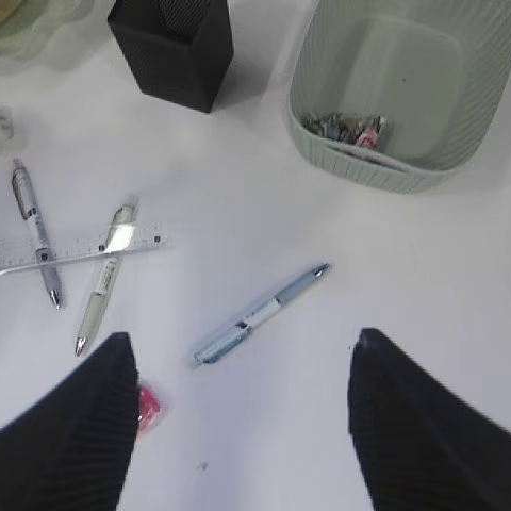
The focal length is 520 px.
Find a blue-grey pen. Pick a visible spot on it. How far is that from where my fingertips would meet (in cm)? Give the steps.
Where the fingertips would meet: pixel (240, 345), depth ≈ 12.1 cm
Blue-grey pen: pixel (242, 329), depth ≈ 43.5 cm
Ahead = object depth - fingertip depth = 43.5 - 12.1 = 31.4 cm
Right of the fingertips ≈ -0.2 cm
Down from the fingertips ≈ 5.3 cm
Distance = √(ahead² + right² + down²) = √(31.4² + (-0.2)² + 5.3²) = 31.8 cm
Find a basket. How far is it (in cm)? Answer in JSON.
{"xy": [425, 64], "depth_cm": 49.7}
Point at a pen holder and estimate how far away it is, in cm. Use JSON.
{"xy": [174, 42], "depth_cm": 39.9}
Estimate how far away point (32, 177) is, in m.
0.49
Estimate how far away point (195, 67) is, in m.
0.42
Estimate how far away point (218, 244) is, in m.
0.47
